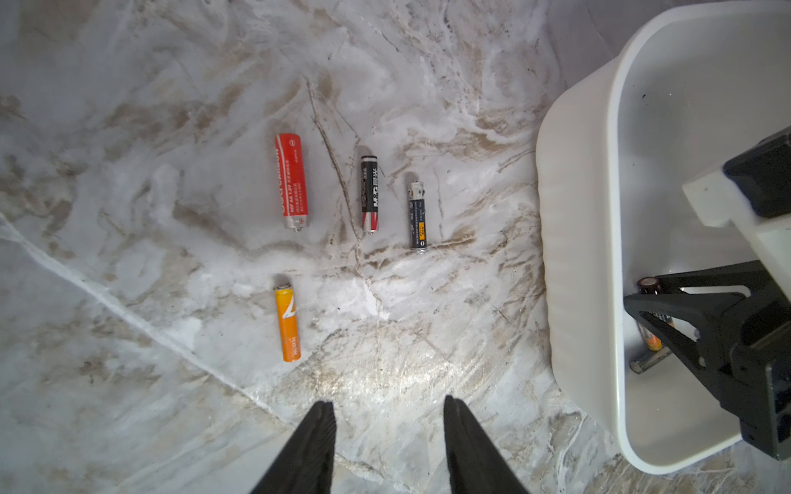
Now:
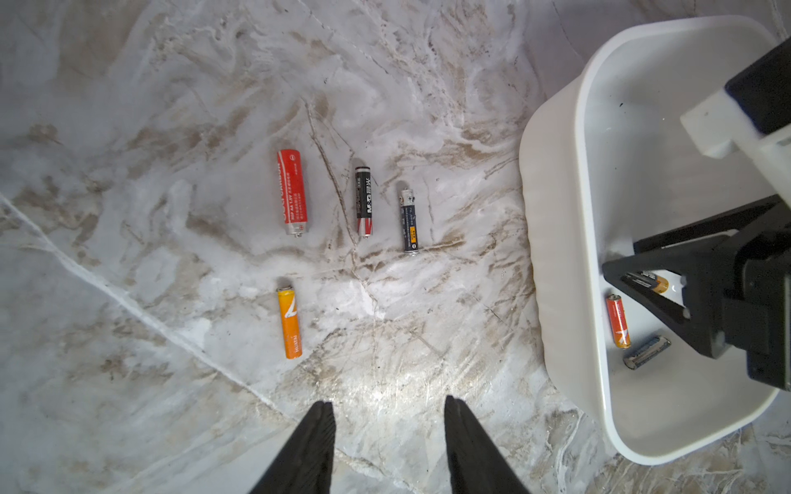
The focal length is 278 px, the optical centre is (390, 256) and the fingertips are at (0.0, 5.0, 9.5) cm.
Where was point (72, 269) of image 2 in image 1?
[43, 262]
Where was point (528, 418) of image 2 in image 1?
[531, 420]
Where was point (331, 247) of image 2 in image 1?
[333, 242]
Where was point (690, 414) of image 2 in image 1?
[696, 421]
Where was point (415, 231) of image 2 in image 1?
[423, 227]
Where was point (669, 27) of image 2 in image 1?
[705, 11]
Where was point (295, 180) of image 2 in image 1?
[295, 168]
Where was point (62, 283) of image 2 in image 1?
[32, 278]
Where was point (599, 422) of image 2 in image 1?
[609, 430]
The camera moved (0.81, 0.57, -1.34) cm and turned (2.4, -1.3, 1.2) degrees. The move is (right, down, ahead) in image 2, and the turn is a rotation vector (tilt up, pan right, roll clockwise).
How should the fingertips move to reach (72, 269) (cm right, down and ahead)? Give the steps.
Same point in image 1: (43, 262)
Lens distortion: small
Corrected for the turn = (43, 262) rotated by (-2.4, 1.3, -1.2) degrees = (58, 280)
Shift in x = 58 - 72 = -14 px
Pixels from centre = 58 - 390 = -332 px
Depth = (focal length * move right - pixels from centre * move ahead) / shift = (278 * 0.81 - (-332) * (-1.34)) / (-14) = (225.18 - 444.88) / (-14) = -219.7 / (-14) = 15.7 cm
Right of the camera = (x - centre x) * depth / focal length = (72 - 390) * 15.7 / 278 = -18.0 cm
Down from the camera = (y - centre y) * depth / focal length = (269 - 256) * 15.7 / 278 = 0.7 cm
Offset = (right, down, depth) - fingertips = (-18.0, 0.7, 15.7) - (0.0, 5.0, 9.5) = (-18.0, -4.3, 6.2) cm
Between the fingers? no
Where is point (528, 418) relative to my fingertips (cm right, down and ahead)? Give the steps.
Same point in image 1: (531, 420)
Lens distortion: small
Corrected for the turn = (531, 420) rotated by (-2.4, 1.3, -1.2) degrees = (547, 435)
Shift in x = 547 - 528 = 19 px
Pixels from centre = 547 - 390 = 157 px
Depth = (focal length * move right - pixels from centre * move ahead) / shift = (278 * 0.81 - 157 * (-1.34)) / 19 = (225.18 - (-210.38)) / 19 = 435.56 / 19 = 22.9 cm
Right of the camera ~ 11.4 cm
Down from the camera ~ 12.5 cm
Offset = (right, down, depth) - fingertips = (11.4, 12.5, 22.9) - (0.0, 5.0, 9.5) = (11.4, 7.5, 13.4) cm
Between the fingers? no
